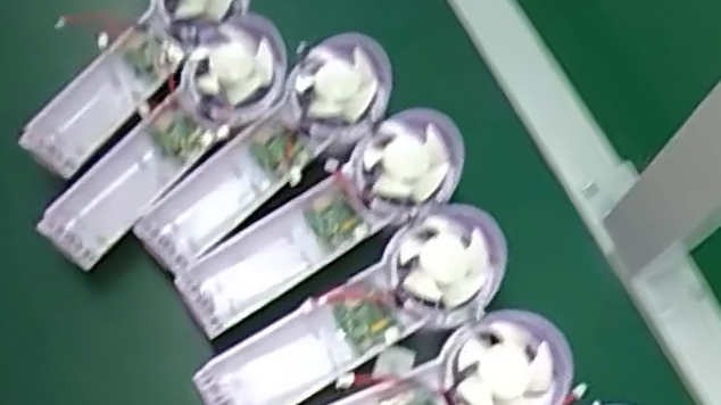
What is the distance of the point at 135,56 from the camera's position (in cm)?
47.4

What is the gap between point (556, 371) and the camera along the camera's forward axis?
405 mm

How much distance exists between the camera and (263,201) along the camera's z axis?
44.4 cm

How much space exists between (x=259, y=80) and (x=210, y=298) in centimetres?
13.3

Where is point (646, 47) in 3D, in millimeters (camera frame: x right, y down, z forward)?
(182, -99, 484)

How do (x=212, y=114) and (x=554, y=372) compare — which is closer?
(x=554, y=372)

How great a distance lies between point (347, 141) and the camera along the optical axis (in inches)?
17.99

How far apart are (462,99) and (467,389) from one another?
41.5cm

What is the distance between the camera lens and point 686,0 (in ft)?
1.492

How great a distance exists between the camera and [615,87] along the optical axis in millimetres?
512

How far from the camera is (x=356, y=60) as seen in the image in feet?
1.525

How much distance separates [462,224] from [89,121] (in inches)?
9.11

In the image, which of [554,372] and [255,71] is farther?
[255,71]

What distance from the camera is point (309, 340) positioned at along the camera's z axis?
42.1 centimetres

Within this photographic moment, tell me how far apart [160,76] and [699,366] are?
14.66 inches

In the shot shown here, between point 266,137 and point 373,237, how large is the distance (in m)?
0.087

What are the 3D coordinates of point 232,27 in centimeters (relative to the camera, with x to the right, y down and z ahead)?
(-7.8, -10.6, 46.2)

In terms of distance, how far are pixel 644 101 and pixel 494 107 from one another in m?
0.264

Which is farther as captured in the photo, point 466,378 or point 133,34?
point 133,34

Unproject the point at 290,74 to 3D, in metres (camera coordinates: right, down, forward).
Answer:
(-0.043, -0.079, 0.469)

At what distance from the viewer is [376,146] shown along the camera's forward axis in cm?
44.8
